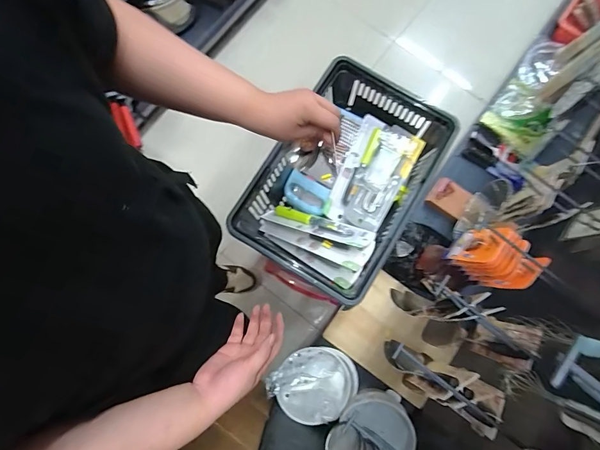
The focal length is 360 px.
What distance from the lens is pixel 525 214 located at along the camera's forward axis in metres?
0.688

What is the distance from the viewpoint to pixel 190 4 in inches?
53.18

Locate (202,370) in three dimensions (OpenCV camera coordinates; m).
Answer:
(-0.134, 0.202, 0.509)

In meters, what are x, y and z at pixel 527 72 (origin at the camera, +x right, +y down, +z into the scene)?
(0.925, -0.620, 1.423)

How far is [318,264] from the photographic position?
33.03 inches

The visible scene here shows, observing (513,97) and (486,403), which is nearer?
(486,403)

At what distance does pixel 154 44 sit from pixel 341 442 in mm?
852

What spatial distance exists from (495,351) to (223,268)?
101.4 cm

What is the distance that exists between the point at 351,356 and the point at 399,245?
40.8 cm

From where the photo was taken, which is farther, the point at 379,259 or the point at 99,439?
the point at 379,259

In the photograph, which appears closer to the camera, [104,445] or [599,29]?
[104,445]

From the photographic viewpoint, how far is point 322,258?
0.830 metres

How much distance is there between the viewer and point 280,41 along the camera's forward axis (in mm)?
1878

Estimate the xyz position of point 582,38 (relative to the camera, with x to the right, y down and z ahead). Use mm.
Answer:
(855, -565, 1053)

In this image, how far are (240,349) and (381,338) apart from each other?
794mm

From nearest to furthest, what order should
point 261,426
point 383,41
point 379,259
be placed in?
point 379,259 < point 261,426 < point 383,41

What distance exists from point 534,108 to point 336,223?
1.012 m

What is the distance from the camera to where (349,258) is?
787 millimetres

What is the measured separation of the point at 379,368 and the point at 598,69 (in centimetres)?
101.2

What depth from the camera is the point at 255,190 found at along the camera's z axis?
808 millimetres

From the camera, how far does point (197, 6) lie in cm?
134.7

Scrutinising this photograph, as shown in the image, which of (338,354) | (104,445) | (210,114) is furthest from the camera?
(338,354)

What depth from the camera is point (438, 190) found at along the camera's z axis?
1307 mm
